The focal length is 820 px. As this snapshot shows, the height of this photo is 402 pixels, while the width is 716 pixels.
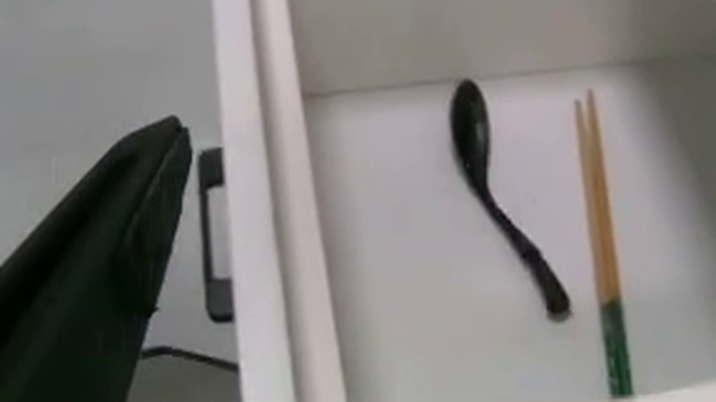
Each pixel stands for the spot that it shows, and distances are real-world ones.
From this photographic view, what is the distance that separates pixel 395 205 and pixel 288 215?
170 mm

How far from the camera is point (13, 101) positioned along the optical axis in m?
1.068

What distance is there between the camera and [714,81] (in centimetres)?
55.9

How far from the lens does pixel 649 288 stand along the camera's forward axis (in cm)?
47.5

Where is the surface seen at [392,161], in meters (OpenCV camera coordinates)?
(0.024, -0.027, 0.540)

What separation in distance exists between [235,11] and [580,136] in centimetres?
26.5

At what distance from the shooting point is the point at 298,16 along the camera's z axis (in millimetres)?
515

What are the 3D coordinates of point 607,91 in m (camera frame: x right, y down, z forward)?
(0.176, -0.077, 0.558)

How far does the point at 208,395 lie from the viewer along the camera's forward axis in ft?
1.967

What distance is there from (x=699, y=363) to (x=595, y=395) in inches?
2.55

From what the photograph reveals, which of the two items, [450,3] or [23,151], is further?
[23,151]

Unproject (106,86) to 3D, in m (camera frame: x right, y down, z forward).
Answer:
(-0.317, -0.147, 1.069)

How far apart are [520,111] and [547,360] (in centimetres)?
18.0

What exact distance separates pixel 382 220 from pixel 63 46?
2.461 ft

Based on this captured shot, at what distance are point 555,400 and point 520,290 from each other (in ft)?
0.226

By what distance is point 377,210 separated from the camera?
52.0cm

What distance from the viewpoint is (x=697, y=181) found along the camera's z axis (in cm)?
51.5

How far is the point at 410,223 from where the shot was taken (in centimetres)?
51.4

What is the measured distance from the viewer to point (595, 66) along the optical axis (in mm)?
572

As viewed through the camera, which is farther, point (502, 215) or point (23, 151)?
point (23, 151)
